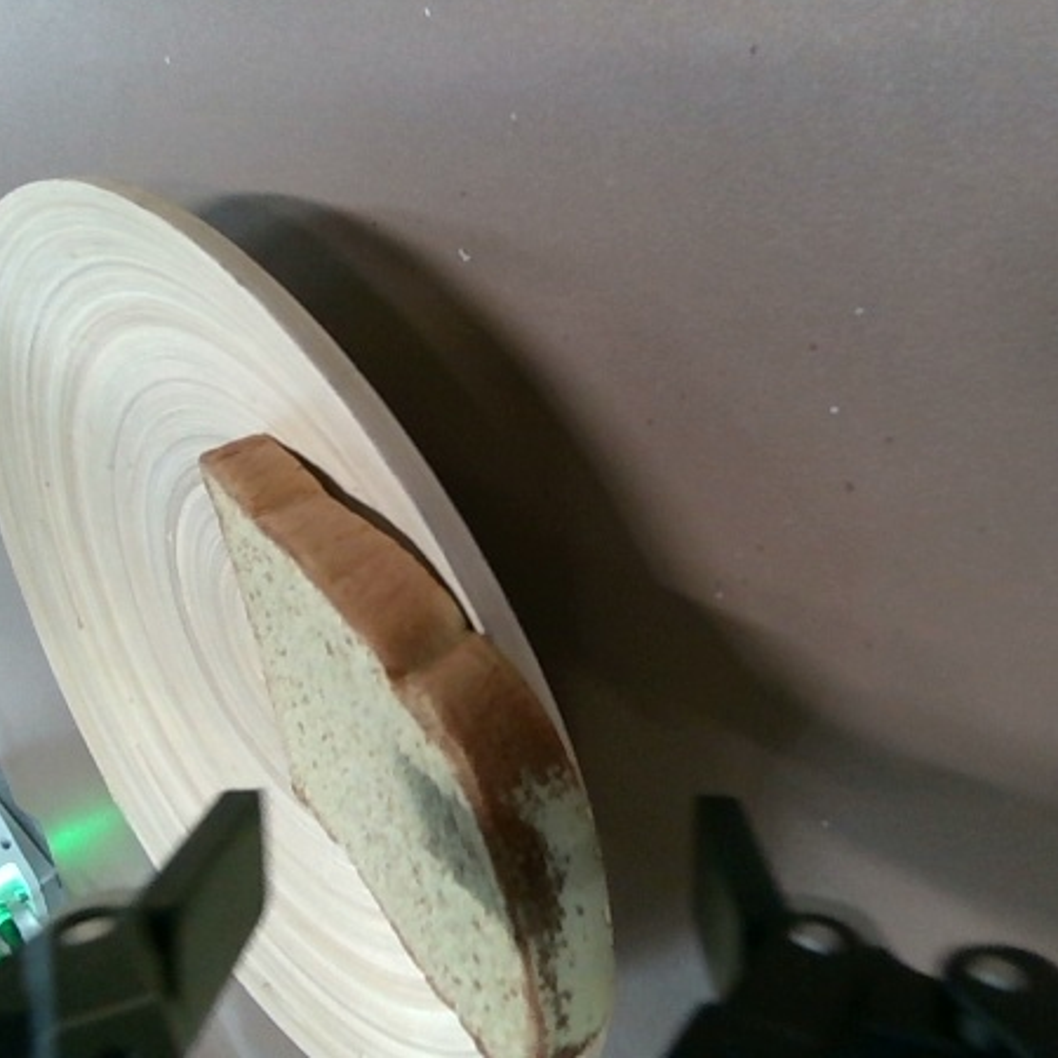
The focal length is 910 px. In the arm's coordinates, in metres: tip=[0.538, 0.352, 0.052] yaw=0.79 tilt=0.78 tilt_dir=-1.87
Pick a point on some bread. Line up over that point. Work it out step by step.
Bread: pixel (431, 762)
Spot straight below the gripper: (484, 828)
Offset right in the image ≈ -0.004 m
Offset up in the image ≈ 0.018 m
Image right, in the arm's axes = (cos(yaw), sin(yaw)) = (cos(0.79), sin(0.79)) = (0.704, 0.710)
Image up, in the arm's axes = (-sin(yaw), cos(yaw)) = (-0.710, 0.704)
Move = offset right * image right + offset up * image up = -0.004 * (0.704, 0.710) + 0.018 * (-0.710, 0.704) = (-0.016, 0.010) m
New position = tip + move = (0.538, 0.352) + (-0.016, 0.010) = (0.522, 0.362) m
Length of the move = sqrt((-0.016)^2 + 0.010^2) = 0.019 m
Lined up already (within 0.02 m)? 0.019 < 0.02, so yes
